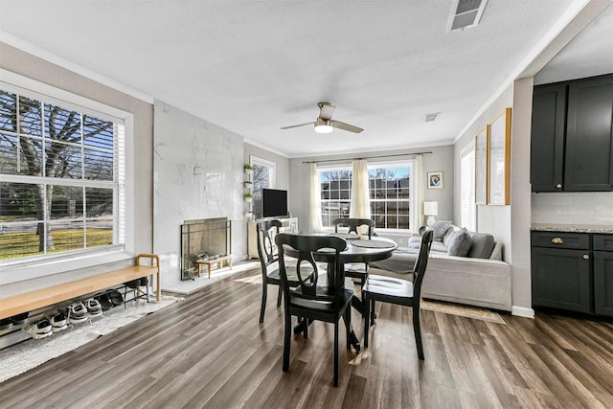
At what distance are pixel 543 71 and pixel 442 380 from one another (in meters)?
3.16

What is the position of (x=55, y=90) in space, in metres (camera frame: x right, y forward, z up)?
(-2.43, 2.45, 1.10)

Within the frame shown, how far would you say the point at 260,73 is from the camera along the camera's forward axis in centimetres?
271

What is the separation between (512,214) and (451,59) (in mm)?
1756

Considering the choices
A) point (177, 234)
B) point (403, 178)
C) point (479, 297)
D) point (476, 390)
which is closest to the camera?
point (476, 390)

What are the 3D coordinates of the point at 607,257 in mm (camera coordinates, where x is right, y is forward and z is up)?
(3037, 2555, -531)

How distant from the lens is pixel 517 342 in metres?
2.23

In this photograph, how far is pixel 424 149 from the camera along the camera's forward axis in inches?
232

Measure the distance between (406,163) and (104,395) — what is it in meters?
6.23

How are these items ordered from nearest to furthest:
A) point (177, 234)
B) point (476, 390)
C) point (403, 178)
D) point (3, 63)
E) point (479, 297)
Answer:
point (476, 390) < point (3, 63) < point (479, 297) < point (177, 234) < point (403, 178)

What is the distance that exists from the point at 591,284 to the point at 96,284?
5020mm

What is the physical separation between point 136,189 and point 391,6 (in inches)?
131

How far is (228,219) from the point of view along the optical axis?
16.0 feet

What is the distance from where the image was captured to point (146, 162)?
3.34m

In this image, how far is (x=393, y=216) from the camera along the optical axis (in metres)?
6.32

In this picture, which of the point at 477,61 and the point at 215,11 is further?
the point at 477,61

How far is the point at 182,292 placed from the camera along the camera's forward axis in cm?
343

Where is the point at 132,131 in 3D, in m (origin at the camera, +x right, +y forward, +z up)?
(-2.17, 3.16, 0.91)

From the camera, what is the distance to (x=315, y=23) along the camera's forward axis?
1.94 meters

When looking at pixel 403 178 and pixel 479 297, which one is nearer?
pixel 479 297

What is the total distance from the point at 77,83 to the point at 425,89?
389cm

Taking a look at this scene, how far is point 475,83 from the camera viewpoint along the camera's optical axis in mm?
2971

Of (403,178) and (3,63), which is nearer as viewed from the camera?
(3,63)
